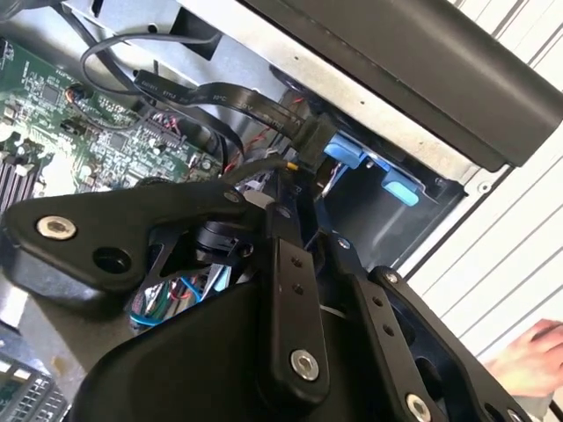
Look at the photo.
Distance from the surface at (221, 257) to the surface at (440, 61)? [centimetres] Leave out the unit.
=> 10.0
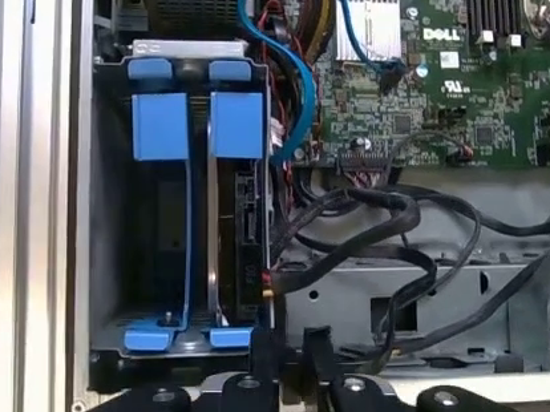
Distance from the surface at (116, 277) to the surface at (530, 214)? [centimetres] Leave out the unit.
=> 29.0
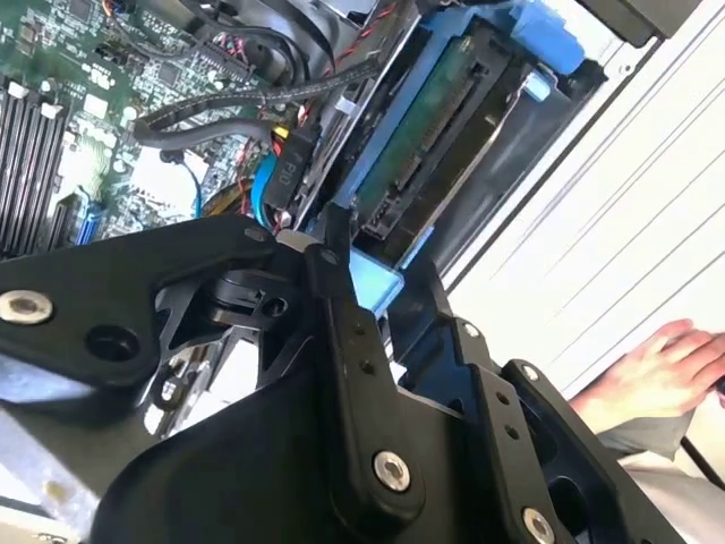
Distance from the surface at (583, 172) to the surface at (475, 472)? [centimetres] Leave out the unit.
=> 32.1
